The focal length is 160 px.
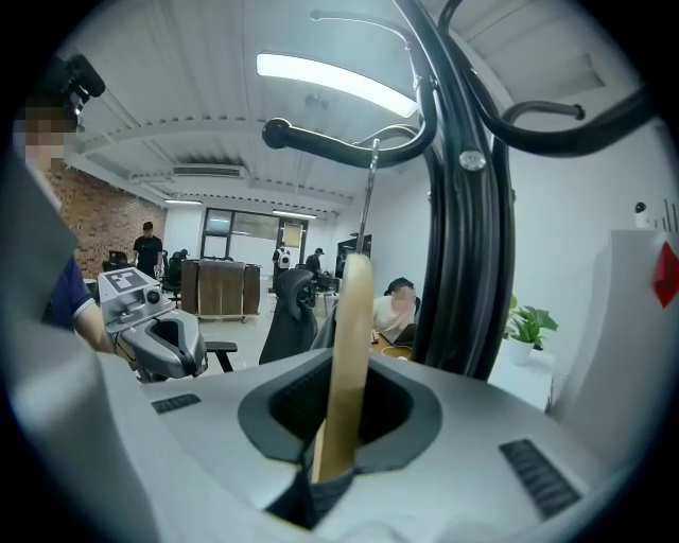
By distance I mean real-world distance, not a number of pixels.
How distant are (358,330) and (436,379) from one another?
0.158ft

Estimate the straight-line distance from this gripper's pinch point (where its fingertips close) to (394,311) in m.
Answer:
1.346

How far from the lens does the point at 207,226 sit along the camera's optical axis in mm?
3795

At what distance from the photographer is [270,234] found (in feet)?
14.248

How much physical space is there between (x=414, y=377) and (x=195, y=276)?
2.936m

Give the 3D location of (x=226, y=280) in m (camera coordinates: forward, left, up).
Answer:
(2.200, 1.858, -0.135)

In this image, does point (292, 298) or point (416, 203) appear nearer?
point (292, 298)

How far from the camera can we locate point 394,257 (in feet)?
6.853

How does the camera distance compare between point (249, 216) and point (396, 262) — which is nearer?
point (396, 262)

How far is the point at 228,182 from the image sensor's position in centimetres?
234.5

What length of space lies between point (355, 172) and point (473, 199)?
287.1cm

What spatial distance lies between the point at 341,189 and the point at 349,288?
3.530 metres

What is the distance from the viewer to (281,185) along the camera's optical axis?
9.979 ft

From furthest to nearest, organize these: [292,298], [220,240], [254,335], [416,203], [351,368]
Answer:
[220,240] → [254,335] → [416,203] → [292,298] → [351,368]

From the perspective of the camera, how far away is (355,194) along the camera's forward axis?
3324 mm

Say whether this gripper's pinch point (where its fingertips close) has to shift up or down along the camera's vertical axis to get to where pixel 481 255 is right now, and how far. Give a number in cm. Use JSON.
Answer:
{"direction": "up", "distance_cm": 6.2}

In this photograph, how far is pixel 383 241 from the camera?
2350 millimetres

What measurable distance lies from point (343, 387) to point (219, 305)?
2.938 m

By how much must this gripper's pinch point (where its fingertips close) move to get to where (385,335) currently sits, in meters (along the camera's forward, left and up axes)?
(1.113, -0.344, -0.462)

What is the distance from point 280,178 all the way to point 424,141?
3.514 meters

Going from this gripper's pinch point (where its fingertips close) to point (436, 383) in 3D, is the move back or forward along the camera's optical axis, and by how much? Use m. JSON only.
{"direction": "back", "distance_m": 0.044}

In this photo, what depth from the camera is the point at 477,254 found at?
0.066m

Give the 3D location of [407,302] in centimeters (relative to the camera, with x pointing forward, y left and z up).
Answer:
(128.4, -54.1, -26.1)

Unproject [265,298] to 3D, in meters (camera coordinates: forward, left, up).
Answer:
(4.050, 2.117, -0.721)

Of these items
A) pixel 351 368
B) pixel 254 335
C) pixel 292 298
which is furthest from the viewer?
pixel 254 335

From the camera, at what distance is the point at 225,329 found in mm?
2136

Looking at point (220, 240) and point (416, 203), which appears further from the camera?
point (220, 240)
